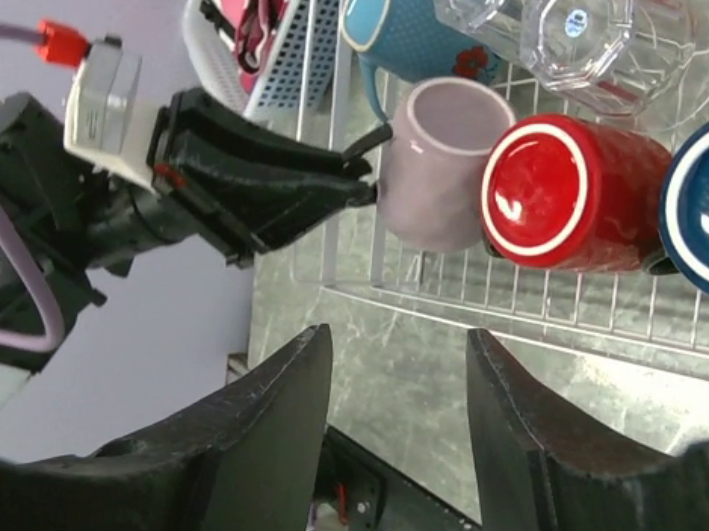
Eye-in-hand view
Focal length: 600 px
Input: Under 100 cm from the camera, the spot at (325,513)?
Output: yes
